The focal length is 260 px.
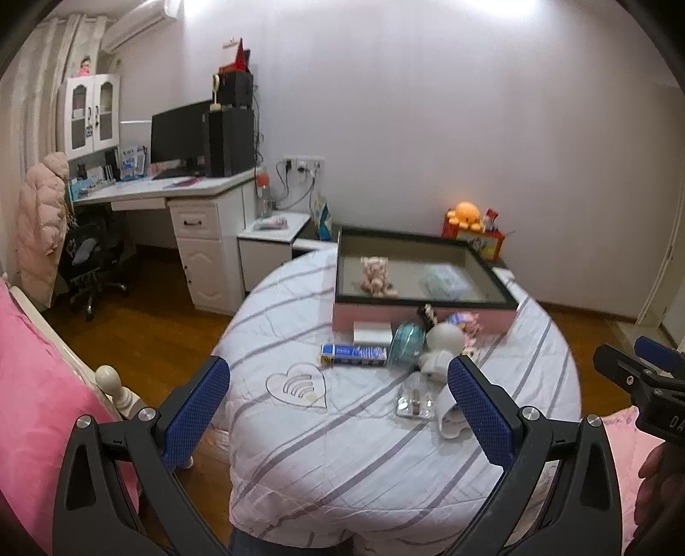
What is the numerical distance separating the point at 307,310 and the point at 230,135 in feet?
3.769

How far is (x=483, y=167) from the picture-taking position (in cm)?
123.2

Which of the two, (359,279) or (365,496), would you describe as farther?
(359,279)

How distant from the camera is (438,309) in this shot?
1.087 feet

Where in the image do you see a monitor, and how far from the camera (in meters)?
[180, 137], 1.230 meters

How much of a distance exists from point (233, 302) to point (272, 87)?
1.247m

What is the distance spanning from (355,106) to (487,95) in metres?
0.763

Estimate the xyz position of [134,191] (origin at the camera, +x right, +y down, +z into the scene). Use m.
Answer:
(-1.132, -0.505, 1.097)

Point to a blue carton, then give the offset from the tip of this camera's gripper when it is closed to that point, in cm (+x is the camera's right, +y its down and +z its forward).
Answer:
(353, 355), offset (2.1, 5.2, 17.0)

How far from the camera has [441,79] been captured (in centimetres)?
101.9

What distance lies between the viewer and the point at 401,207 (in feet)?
4.747

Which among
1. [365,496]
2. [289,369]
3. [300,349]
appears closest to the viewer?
[365,496]

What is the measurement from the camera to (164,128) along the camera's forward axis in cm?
120.6

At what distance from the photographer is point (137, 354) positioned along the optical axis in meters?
1.054

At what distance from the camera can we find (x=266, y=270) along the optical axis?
4.484 ft

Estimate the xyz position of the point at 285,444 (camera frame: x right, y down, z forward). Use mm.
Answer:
(-48, 154, 212)

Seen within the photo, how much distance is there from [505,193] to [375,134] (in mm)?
838

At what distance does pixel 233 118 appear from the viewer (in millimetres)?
1062

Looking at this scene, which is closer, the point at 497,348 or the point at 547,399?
the point at 547,399
